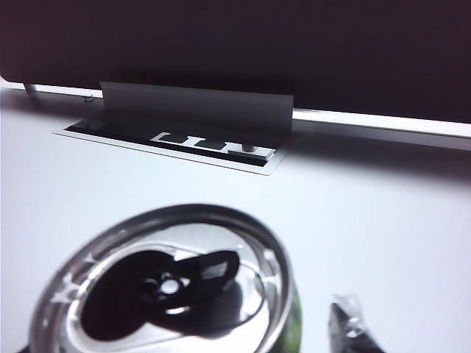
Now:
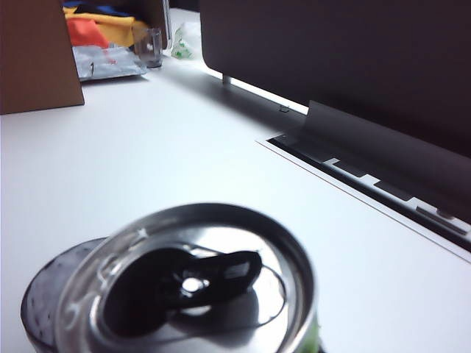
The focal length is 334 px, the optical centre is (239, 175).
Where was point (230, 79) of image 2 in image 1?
[34, 87]
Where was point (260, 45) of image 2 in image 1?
[40, 43]
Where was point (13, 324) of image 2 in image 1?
out of view
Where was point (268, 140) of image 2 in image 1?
[66, 129]
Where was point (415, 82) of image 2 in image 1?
[166, 39]
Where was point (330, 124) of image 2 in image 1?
[122, 98]
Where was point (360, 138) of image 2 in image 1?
[147, 102]
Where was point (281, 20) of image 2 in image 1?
[46, 13]
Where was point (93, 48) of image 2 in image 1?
out of view
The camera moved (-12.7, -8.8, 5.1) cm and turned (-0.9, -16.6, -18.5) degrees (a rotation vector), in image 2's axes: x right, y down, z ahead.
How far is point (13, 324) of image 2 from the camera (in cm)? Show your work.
Same point in image 1: out of view, so can't triangulate
Estimated depth ≈ 26.6 cm
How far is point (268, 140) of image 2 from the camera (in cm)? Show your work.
Same point in image 1: (66, 129)
Lens distortion: small
Corrected for the turn = (66, 129) rotated by (0.9, 16.6, 18.5) degrees = (195, 95)
Shift in x = 195 − 268 = -73 px
Pixels from centre = 195 − 239 = -44 px
Depth = (focal length × move right − pixels from centre × move ahead) ÷ shift = (334 × (-12.7) − (-44) × 5.1) ÷ (-73) = (-4241.8 − (-224.4)) ÷ (-73) = -4017.4 ÷ (-73) = 55.0 cm
